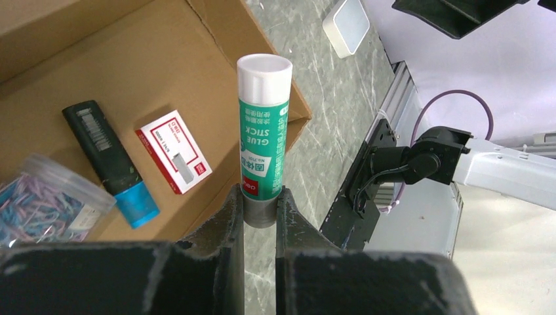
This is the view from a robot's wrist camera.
> Estimate the distance that separates the surface at (46,51) and the surface at (212,235).
A) 27 millimeters B) 53 millimeters C) 208 millimeters D) 105 millimeters
C)
> Who's farther from the camera here, the surface at (150,104) or the surface at (212,235)?
A) the surface at (150,104) B) the surface at (212,235)
A)
> In three-dimensional space, how far apart are the surface at (150,104) and the surface at (58,227)?
A) 37 millimeters B) 56 millimeters C) 84 millimeters D) 128 millimeters
D)
> need distance the surface at (327,163) to the surface at (404,111)
A) 315 millimeters B) 577 millimeters
A)
